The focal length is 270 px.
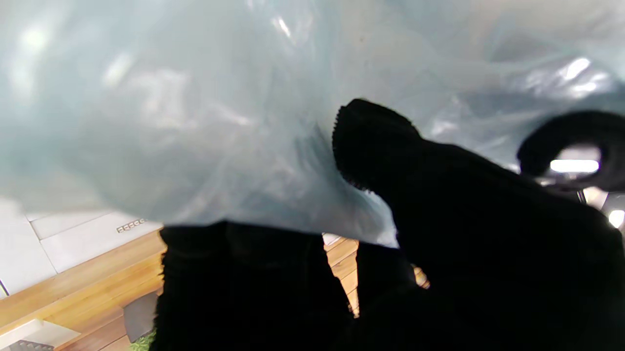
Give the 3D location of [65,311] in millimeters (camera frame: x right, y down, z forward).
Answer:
(-327, 182, 347)

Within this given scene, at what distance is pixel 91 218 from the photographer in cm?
37.7

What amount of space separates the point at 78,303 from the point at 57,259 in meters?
0.067

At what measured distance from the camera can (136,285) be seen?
390 mm

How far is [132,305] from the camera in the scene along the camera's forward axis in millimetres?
381

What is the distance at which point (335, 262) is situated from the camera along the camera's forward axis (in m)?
0.539

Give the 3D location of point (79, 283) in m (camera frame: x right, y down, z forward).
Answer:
(-0.318, 0.150, 0.360)

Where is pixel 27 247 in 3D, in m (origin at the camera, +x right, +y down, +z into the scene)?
(-0.369, 0.094, 0.339)

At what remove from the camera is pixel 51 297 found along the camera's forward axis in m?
0.343

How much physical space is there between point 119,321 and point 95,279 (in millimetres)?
68

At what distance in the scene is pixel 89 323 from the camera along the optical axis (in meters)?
0.356

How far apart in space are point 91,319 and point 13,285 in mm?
99

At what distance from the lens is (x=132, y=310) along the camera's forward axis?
378 millimetres

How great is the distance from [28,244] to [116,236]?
3.76 inches

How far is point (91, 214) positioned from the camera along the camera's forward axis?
1.237 ft

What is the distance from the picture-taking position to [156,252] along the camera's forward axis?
16.17 inches

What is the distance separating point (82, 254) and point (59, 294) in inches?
2.10

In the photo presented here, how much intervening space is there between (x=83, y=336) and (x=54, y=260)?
110 millimetres
